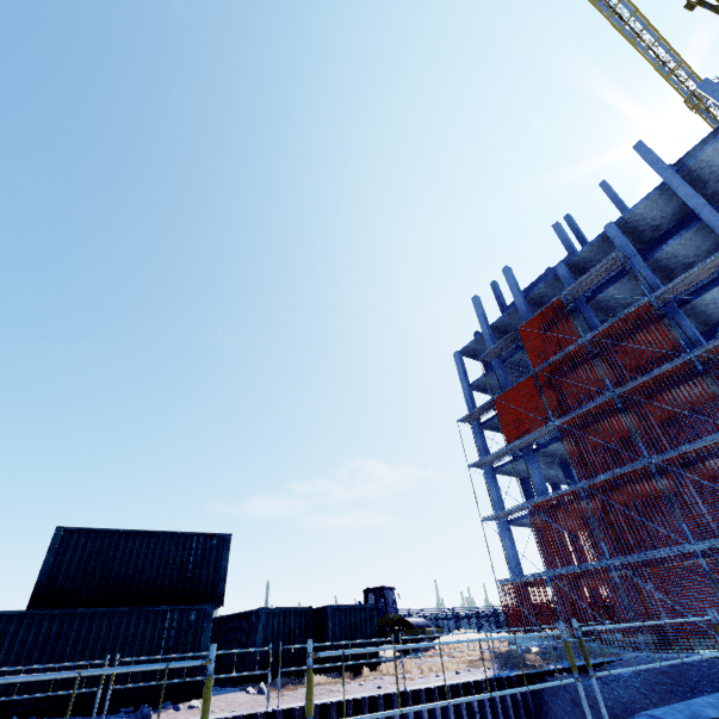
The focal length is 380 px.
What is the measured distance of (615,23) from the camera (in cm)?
3710

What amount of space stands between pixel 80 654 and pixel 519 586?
23069 millimetres

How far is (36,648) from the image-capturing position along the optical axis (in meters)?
10.5

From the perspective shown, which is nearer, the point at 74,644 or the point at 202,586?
the point at 74,644

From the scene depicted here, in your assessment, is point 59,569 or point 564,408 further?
point 564,408

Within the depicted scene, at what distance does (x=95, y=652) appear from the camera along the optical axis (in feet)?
36.2

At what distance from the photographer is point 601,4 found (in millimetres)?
35888

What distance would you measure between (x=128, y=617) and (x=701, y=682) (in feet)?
64.7

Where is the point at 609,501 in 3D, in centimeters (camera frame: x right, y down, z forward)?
(1344, 764, 2060)

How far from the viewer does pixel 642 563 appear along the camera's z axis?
20.6 m

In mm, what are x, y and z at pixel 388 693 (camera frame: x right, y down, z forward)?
(852, 9939, 11209)

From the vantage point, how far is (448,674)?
1482 centimetres

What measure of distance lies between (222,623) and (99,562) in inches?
286

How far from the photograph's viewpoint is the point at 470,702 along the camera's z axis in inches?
472

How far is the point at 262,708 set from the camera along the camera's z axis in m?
9.94

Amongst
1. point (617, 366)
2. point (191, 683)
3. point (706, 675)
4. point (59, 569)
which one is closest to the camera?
point (191, 683)

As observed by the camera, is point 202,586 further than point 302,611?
No

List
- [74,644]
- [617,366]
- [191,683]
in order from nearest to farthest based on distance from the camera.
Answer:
[74,644]
[191,683]
[617,366]

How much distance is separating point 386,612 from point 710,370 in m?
21.3

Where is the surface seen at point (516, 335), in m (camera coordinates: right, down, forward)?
(12.35, -1.83, 30.19)

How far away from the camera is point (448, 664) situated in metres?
15.1

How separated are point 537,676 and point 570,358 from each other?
1855cm

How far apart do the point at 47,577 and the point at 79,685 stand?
3.69 m
